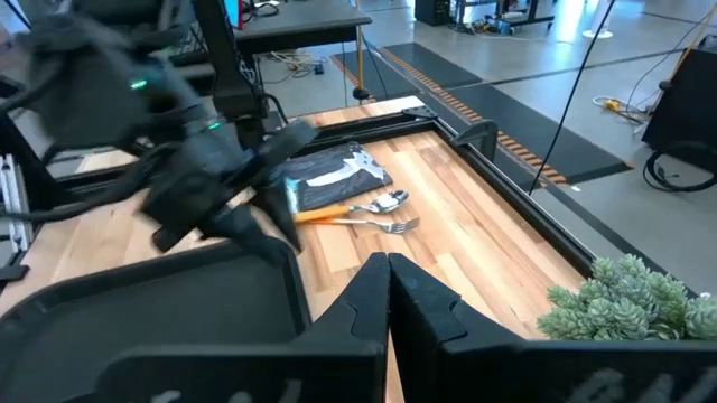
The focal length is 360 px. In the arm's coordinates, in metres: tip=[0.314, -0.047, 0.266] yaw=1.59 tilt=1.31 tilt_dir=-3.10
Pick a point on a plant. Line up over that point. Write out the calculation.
Plant: at (631, 303)
Going straight down, the gripper lands: below the picture
Gap right in the picture ~ 0.181 m
Gap up in the picture ~ 0.094 m
Picture right, in the arm's axes = (cos(yaw), sin(yaw)) = (cos(1.59), sin(1.59)) = (-0.019, 1.000)
Picture up, in the arm's axes = (-sin(yaw), cos(yaw)) = (-1.000, -0.019)
Move = gap right * picture right + gap up * picture up = 0.181 * (-0.019, 1.000) + 0.094 * (-1.000, -0.019) = (-0.097, 0.179) m
New position = tip + move = (0.314, -0.047) + (-0.097, 0.179) = (0.217, 0.132) m
Distance to move = sqrt((-0.097)**2 + 0.179**2) = 0.204 m
Lined up already (within 0.02 m)? 0.204 >= 0.02, so no
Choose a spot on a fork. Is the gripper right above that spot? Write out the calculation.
Fork: at (392, 227)
Going straight down, the gripper lands: below the picture
Gap right in the picture ~ 0.027 m
Gap up in the picture ~ 0.339 m
Picture right, in the arm's axes = (cos(yaw), sin(yaw)) = (cos(1.59), sin(1.59)) = (-0.019, 1.000)
Picture up, in the arm's axes = (-sin(yaw), cos(yaw)) = (-1.000, -0.019)
Move = gap right * picture right + gap up * picture up = 0.027 * (-0.019, 1.000) + 0.339 * (-1.000, -0.019) = (-0.340, 0.021) m
New position = tip + move = (0.314, -0.047) + (-0.340, 0.021) = (-0.026, -0.026) m
Distance to move = sqrt((-0.340)**2 + 0.021**2) = 0.341 m
Lined up (within 0.02 m)? 0.341 >= 0.02, so no
